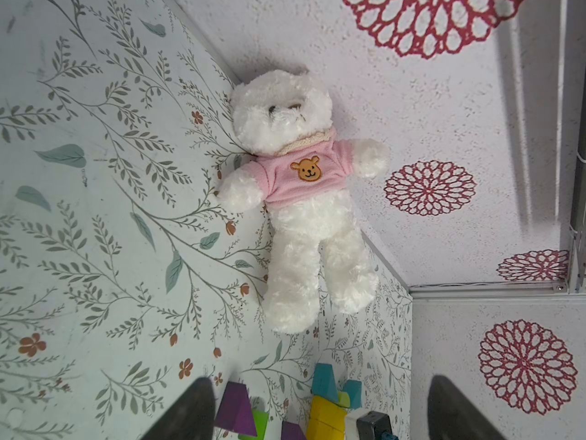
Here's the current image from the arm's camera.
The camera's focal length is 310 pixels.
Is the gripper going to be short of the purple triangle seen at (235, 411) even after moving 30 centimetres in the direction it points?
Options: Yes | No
No
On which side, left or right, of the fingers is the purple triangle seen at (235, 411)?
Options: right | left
left
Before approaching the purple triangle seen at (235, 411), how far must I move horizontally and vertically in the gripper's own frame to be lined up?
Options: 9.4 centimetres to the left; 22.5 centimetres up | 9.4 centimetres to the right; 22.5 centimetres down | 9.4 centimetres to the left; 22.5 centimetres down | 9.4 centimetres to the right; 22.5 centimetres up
9.4 centimetres to the left; 22.5 centimetres down
